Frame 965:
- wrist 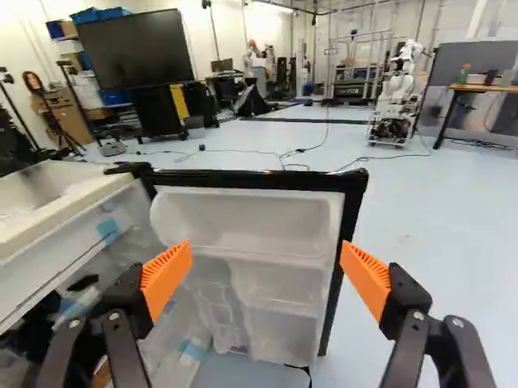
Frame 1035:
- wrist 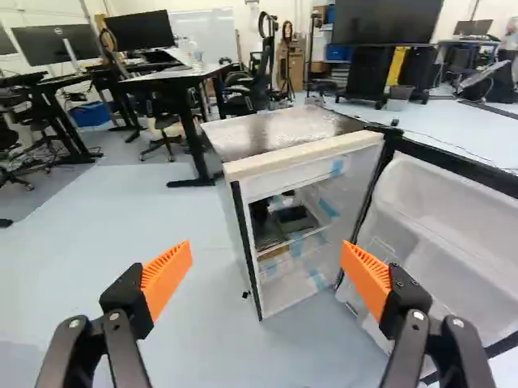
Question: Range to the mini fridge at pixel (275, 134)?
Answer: ~0.54 m.

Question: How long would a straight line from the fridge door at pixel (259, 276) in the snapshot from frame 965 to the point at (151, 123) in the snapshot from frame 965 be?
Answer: ~4.19 m.

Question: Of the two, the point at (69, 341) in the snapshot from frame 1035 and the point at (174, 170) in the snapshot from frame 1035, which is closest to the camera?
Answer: The point at (69, 341) in the snapshot from frame 1035.

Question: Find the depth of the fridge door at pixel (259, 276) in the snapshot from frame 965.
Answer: ~0.47 m.

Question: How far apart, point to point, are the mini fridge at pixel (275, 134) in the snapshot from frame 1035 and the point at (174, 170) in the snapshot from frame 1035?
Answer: ~1.81 m.

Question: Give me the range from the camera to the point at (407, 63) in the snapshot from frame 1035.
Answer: ~3.55 m.

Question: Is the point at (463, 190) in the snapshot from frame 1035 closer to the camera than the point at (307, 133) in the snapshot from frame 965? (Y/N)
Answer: Y.

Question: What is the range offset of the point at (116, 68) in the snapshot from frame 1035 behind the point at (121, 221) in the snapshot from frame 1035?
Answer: ~0.22 m.

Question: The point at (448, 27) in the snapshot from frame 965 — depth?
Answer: ~4.77 m.

